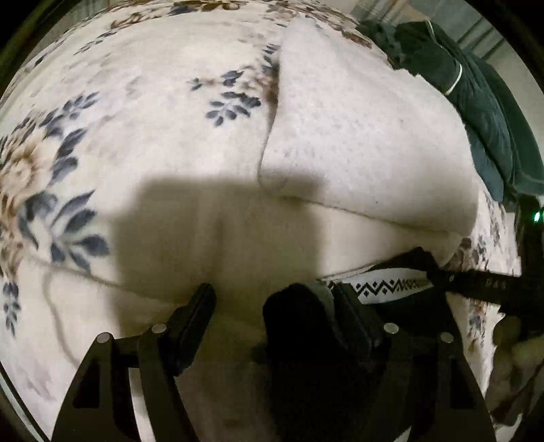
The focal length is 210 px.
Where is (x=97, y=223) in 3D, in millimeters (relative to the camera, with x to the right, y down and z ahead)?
(-95, -4, 84)

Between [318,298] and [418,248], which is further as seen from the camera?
[418,248]

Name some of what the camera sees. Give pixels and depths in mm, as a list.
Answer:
- bed (142,143): 107 mm
- cream folded cloth (357,135): 121 mm

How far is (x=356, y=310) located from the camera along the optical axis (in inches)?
3.30

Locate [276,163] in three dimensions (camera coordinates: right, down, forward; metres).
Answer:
(0.003, -0.040, 0.117)

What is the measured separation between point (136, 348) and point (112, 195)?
0.083 metres

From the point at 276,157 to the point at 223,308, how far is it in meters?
0.090

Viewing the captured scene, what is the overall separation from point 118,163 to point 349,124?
15.3 centimetres

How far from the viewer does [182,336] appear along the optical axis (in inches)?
2.70

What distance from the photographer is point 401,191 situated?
12.8cm

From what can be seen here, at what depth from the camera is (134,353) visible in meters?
0.059

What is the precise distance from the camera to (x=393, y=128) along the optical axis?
129 millimetres

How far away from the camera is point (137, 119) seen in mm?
108

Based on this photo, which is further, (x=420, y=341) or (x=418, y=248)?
(x=418, y=248)

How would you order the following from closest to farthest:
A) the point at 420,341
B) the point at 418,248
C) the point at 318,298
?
the point at 420,341
the point at 318,298
the point at 418,248

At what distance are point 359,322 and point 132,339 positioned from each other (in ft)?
0.321

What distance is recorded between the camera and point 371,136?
4.87 inches

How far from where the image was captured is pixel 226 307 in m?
0.106
